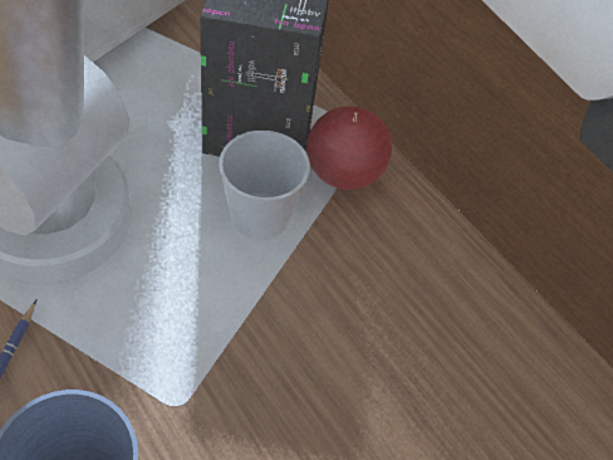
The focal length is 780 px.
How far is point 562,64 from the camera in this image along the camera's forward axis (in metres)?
0.282

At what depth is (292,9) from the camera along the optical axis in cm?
64.1

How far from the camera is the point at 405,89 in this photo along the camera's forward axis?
3.648 feet

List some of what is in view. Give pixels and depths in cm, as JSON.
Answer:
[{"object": "cup", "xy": [263, 176], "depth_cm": 72.7}, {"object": "box", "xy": [259, 58], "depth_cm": 65.3}]

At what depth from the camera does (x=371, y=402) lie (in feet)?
2.089

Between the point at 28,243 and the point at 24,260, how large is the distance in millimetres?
17

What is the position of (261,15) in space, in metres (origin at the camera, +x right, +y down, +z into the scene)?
(-0.037, -0.177, 0.633)

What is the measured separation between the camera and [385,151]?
71.7cm

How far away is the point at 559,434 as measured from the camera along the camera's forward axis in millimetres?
638

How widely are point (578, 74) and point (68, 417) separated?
39.2 centimetres

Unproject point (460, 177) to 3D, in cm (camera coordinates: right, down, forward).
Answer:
(21.3, -7.3, 109.9)

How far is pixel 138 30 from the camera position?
836mm

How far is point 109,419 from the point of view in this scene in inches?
20.01
